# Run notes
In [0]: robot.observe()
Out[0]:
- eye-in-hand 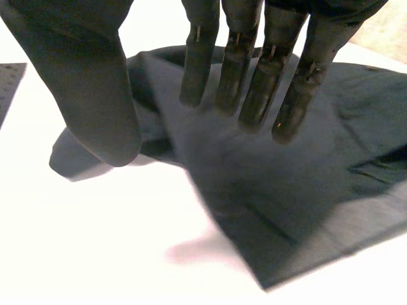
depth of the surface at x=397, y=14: 68.2 cm.
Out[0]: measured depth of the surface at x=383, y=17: 71.6 cm.
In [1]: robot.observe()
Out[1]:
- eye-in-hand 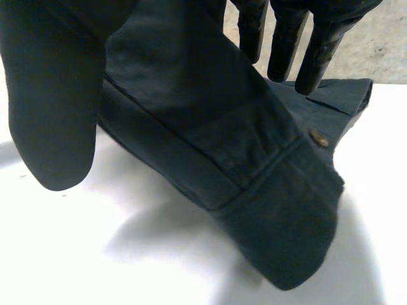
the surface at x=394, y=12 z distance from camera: 54.9 cm.
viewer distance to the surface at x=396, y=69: 57.9 cm.
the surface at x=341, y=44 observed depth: 61.5 cm.
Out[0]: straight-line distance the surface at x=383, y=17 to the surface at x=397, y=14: 3.9 cm.
